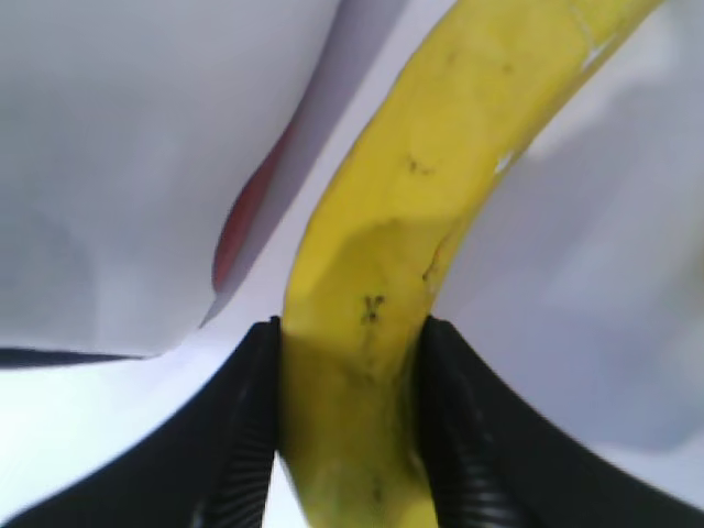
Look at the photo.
Operator: Where in the image can you see the banana?
Robot: (375, 331)
Operator: How far does the spot at (341, 208) sit from the spot at (646, 77)? Use cm.
Robot: 9.0cm
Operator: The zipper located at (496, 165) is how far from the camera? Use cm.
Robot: not in view
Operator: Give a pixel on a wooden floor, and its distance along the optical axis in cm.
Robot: no wooden floor in view
